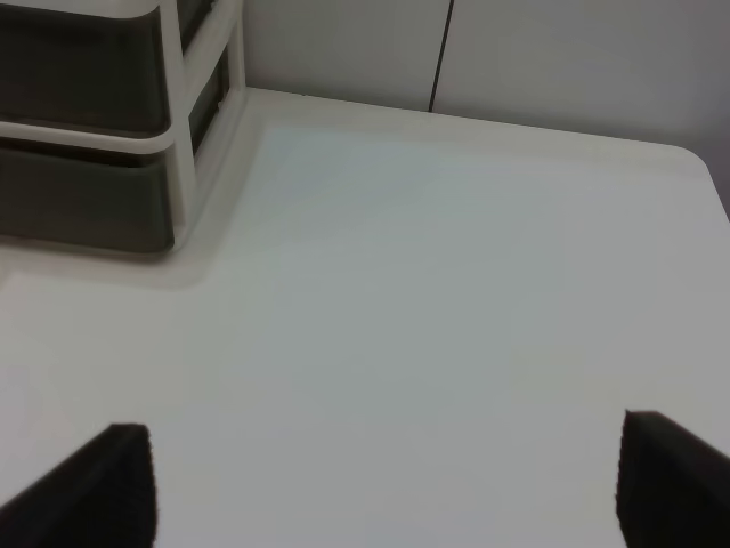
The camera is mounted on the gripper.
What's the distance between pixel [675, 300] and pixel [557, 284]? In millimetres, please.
91

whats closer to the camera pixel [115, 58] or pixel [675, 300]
pixel [115, 58]

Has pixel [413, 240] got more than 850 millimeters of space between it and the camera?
nope

